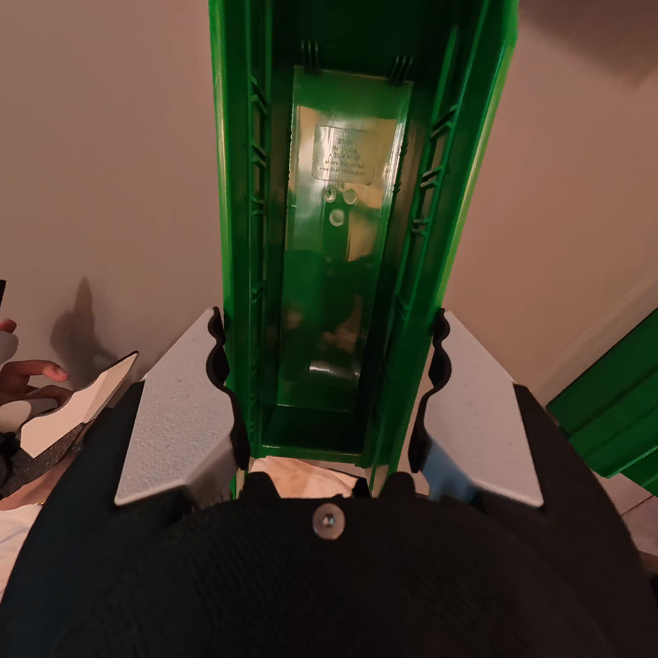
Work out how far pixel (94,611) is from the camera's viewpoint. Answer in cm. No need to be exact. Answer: 4
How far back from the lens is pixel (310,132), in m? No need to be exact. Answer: 0.18
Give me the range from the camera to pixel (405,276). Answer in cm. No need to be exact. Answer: 16
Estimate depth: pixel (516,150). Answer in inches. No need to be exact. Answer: 9
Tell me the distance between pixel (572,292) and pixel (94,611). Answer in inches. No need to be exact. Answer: 16
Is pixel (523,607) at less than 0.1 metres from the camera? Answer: Yes.
